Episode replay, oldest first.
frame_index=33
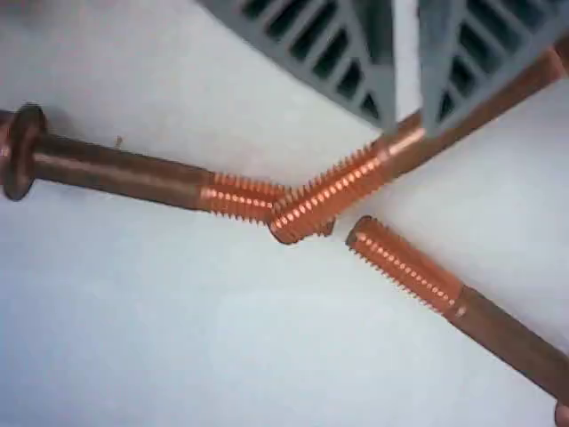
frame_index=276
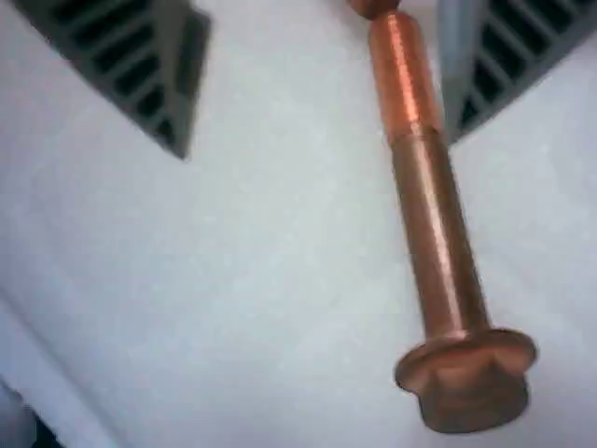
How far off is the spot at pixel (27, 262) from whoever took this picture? 161 mm
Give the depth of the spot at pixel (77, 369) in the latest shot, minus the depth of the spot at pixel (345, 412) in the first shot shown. 24 mm
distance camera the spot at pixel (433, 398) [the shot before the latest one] 165 mm
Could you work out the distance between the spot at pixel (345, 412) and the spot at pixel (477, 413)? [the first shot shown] 56 mm
